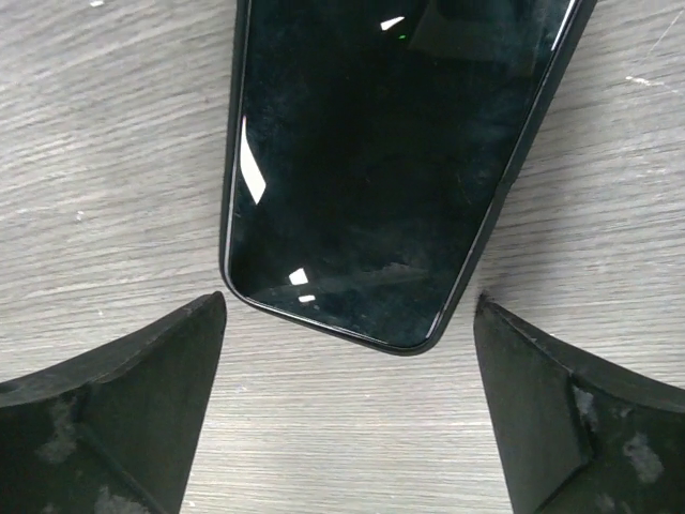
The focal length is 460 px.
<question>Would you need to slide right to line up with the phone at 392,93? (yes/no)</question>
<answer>Yes.</answer>
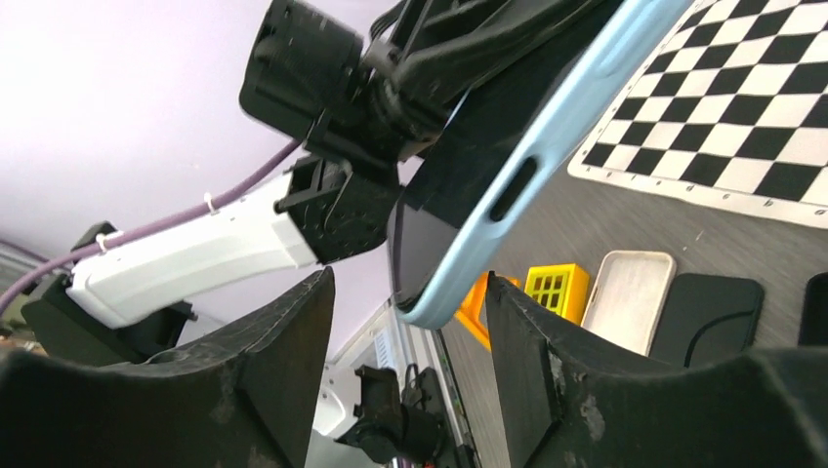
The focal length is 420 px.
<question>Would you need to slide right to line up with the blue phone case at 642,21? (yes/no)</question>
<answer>Yes.</answer>
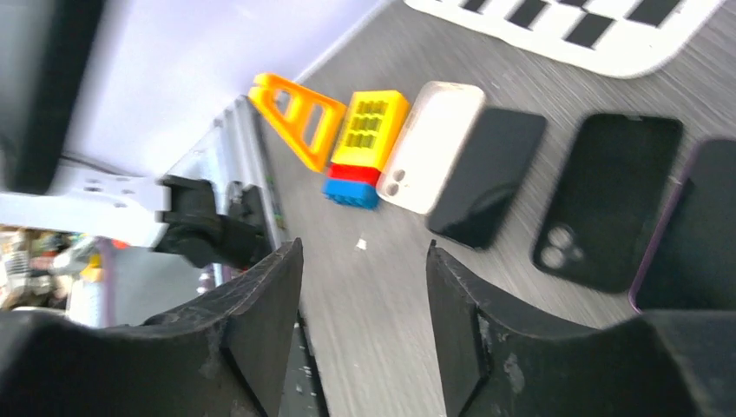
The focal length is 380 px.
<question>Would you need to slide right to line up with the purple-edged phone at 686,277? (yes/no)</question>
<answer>Yes.</answer>
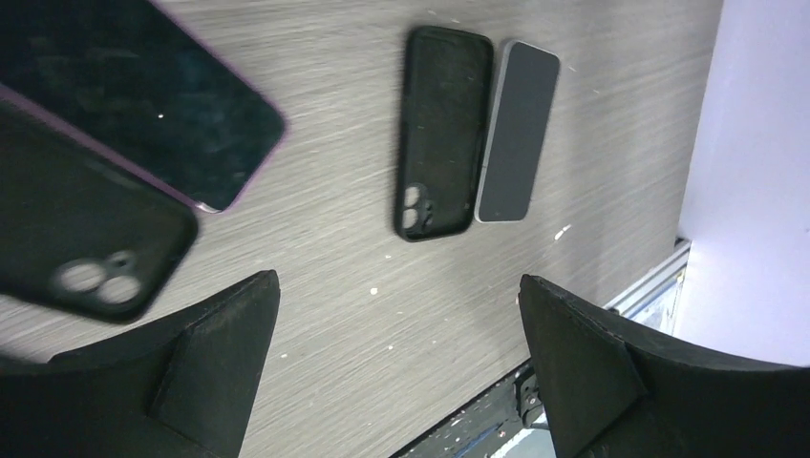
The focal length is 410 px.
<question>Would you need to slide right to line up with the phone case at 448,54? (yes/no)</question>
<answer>Yes.</answer>
